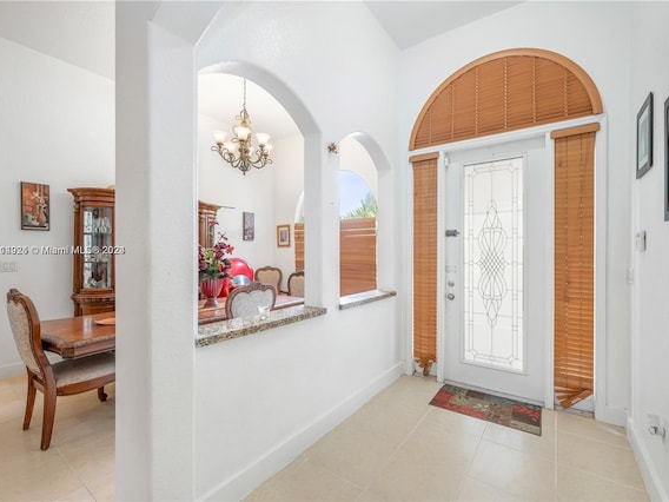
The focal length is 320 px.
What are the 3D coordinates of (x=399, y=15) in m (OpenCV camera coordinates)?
(0.60, -2.12, 2.81)

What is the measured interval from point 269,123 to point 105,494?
15.6 feet

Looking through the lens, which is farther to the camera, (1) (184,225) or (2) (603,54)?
(2) (603,54)

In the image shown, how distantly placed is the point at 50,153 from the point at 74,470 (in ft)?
10.5

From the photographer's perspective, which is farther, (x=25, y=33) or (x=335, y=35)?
(x=25, y=33)

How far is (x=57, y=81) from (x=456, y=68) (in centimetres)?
422

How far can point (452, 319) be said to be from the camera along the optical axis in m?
2.99

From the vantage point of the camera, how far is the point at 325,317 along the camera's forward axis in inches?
90.0

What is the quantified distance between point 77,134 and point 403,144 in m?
3.65

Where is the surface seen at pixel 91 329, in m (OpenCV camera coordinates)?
(-1.84, 0.60, 2.50)

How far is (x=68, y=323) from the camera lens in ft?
8.89

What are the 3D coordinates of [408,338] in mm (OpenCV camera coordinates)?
(770, 905, 3212)

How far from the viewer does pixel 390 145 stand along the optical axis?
3089 mm

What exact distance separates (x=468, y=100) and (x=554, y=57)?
69 cm

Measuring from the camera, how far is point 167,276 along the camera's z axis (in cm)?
137

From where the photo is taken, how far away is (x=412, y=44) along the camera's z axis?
3165 millimetres

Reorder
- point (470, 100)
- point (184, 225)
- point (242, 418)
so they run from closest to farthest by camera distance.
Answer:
point (184, 225) < point (242, 418) < point (470, 100)

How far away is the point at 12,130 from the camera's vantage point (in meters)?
3.34

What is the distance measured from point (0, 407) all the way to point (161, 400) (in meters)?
2.53

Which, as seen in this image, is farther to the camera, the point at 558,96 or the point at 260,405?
the point at 558,96

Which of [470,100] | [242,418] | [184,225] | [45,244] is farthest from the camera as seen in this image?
[45,244]

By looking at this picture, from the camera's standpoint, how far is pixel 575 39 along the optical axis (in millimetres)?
2384

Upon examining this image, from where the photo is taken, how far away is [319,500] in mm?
1652
